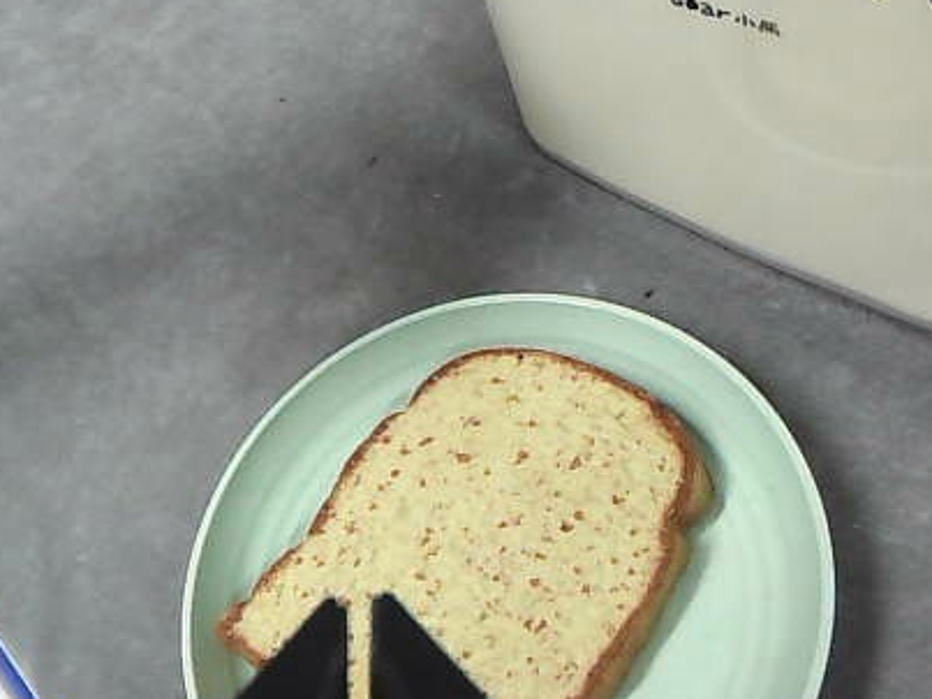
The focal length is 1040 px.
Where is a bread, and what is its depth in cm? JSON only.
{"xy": [523, 505], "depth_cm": 32.1}
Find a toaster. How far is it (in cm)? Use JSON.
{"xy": [794, 38], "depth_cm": 25.5}
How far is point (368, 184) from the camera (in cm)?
45.3
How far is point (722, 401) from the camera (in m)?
0.318
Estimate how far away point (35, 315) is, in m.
0.487
